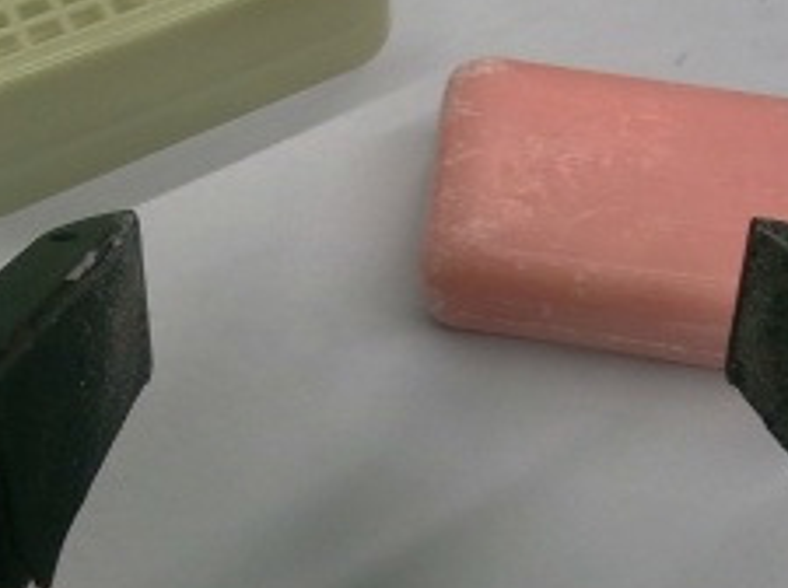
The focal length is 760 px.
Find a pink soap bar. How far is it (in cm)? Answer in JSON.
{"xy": [607, 173], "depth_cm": 13.6}
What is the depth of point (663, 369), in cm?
14.9
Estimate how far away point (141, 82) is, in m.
0.156
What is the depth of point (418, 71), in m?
0.189
